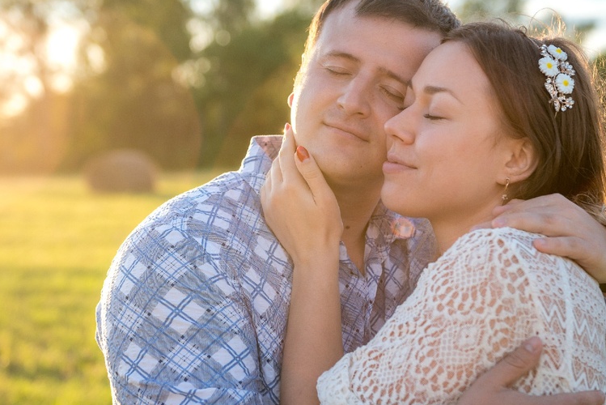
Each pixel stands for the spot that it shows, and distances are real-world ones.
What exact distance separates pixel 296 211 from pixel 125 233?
39.0 ft

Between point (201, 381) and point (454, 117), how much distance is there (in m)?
1.19

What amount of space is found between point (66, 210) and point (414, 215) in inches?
690

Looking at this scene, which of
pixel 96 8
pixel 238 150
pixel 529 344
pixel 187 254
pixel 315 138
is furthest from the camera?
pixel 96 8

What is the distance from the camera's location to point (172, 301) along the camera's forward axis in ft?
6.86

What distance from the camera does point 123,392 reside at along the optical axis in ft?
6.74

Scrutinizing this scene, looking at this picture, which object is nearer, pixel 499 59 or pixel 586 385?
pixel 586 385

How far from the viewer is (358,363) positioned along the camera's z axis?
1987mm

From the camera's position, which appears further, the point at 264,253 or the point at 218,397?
the point at 264,253

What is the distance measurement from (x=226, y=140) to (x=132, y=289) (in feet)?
120

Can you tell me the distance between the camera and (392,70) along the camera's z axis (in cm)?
284

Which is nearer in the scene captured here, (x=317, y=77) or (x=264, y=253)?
(x=264, y=253)

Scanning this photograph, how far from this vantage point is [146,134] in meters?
40.6

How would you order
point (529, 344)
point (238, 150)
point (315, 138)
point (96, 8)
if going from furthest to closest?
point (96, 8) > point (238, 150) > point (315, 138) > point (529, 344)

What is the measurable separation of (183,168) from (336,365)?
124 ft

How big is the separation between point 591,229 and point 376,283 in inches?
36.1

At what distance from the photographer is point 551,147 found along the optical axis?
97.0 inches

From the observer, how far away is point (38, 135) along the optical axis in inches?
1785

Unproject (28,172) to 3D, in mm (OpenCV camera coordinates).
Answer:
(-18018, -1990, 44826)

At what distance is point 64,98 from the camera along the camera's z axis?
4400cm

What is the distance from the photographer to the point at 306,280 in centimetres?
239

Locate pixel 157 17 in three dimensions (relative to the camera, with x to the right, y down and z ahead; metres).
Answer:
(-9.17, -11.64, 43.36)

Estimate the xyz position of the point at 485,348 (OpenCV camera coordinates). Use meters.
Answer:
(0.47, 0.38, 1.88)
